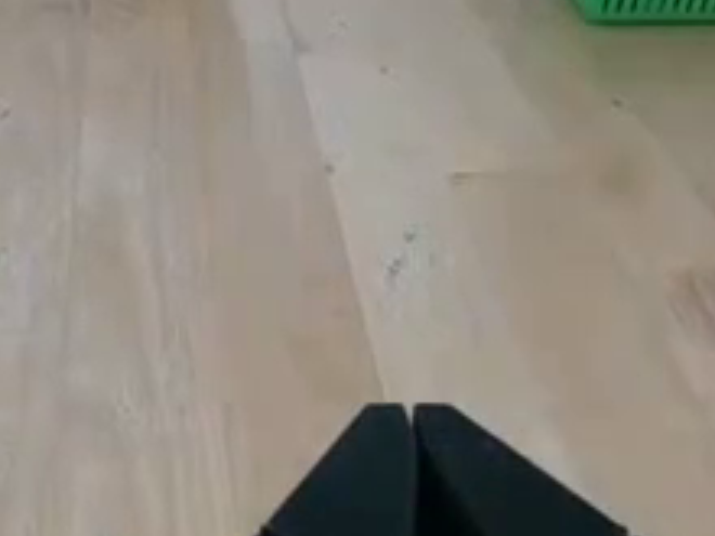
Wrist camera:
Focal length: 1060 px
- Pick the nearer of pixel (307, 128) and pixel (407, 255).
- Looks like pixel (407, 255).
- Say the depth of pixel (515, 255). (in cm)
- I'd say 37cm.
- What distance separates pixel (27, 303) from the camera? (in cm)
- That's 34cm.
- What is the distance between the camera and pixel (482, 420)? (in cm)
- I'd estimate 31cm.
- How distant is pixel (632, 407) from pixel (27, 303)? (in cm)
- About 19cm apart.
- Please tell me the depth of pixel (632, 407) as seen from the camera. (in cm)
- Estimated at 32cm.
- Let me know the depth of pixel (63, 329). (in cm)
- 33cm or so.
